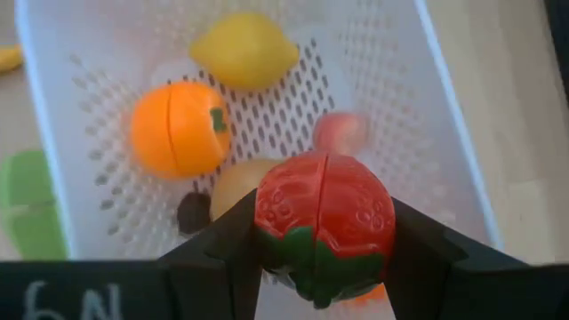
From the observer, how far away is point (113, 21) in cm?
13.5

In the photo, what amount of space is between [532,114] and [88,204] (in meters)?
0.267

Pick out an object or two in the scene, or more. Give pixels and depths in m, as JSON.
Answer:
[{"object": "lemon", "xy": [244, 49], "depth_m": 0.148}, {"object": "red strawberry", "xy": [324, 221], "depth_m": 0.071}]

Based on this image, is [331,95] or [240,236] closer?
[240,236]

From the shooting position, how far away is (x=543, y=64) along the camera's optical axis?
0.656 ft

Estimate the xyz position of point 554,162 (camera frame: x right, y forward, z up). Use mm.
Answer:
(186, 196, -3)

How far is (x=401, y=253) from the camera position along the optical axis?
0.078 metres

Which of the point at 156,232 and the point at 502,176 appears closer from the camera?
the point at 156,232

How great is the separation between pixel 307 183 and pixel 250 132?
0.111 m

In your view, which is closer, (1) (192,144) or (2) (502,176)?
(1) (192,144)

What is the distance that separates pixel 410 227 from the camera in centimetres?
7.6

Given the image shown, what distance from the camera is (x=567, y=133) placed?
197 millimetres

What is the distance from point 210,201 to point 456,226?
0.416 feet

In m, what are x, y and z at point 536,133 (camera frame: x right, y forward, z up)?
(0.175, 0.197, 0.017)

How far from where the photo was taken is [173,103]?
14.1 cm

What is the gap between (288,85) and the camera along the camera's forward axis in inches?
7.28

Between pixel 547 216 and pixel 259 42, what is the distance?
22.1 cm

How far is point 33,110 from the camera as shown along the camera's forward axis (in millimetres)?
192
